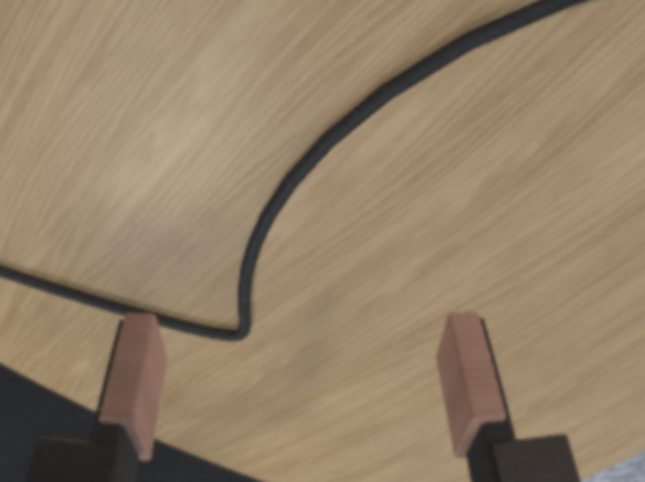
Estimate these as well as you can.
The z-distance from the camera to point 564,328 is 29.2 cm.
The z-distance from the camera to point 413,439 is 37.4 cm.
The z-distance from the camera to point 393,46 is 18.6 cm.
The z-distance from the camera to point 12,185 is 23.0 cm.
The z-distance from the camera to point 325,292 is 27.1 cm.
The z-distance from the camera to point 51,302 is 28.4 cm.
